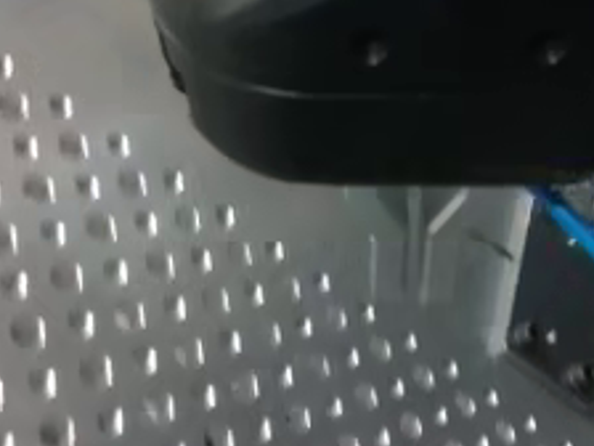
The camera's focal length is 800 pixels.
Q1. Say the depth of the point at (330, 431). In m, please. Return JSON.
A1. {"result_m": 0.250}

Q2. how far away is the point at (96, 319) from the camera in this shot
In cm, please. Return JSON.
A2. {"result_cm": 22.7}

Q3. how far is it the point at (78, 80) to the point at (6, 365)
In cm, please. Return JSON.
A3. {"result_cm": 9.6}

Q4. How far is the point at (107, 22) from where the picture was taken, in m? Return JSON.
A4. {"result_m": 0.278}

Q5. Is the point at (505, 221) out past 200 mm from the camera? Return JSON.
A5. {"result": true}

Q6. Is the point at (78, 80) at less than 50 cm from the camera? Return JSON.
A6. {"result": true}

